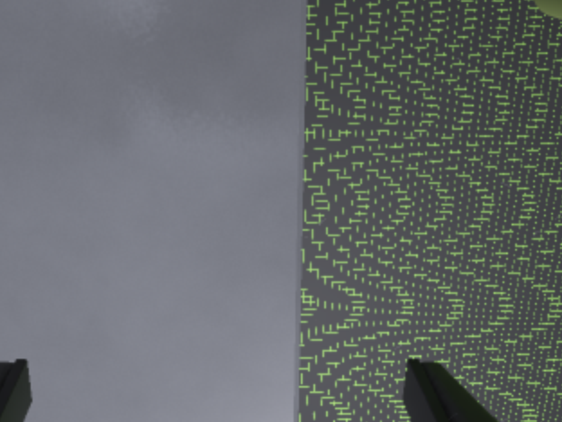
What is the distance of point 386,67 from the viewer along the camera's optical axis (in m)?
1.065

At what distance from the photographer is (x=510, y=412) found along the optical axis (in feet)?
4.323

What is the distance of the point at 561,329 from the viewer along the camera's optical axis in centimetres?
125.6

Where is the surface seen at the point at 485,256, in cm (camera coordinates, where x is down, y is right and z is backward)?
(7.7, 33.5, -119.4)

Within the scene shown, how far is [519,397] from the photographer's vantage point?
1.306 metres

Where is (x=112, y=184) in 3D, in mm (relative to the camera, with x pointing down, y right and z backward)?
(-8, -55, -227)

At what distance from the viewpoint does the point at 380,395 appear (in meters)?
1.288

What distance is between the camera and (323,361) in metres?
1.253

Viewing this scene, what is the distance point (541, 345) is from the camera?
126.6 cm

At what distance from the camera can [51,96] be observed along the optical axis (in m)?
0.215

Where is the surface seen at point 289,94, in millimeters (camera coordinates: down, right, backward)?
(-36, 2, -220)

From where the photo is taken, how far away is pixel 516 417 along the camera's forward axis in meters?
1.323
